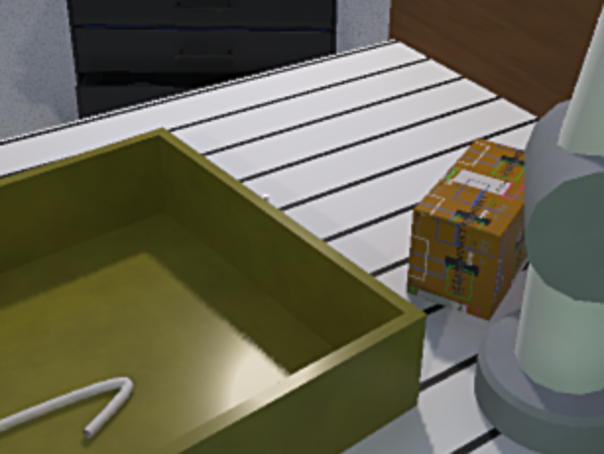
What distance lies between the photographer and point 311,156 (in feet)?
2.914

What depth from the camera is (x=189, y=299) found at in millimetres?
707

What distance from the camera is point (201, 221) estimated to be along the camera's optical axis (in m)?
0.756

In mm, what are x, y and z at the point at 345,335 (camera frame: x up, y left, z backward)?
(-72, -29, -645)

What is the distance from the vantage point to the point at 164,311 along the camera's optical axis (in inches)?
27.38

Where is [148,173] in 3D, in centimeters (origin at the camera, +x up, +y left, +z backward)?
(4.3, 12.1, -77.5)

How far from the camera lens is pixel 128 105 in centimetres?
231.6

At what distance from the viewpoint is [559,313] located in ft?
1.813

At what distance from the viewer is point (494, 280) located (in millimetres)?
670

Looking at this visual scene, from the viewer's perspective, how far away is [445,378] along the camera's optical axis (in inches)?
25.29
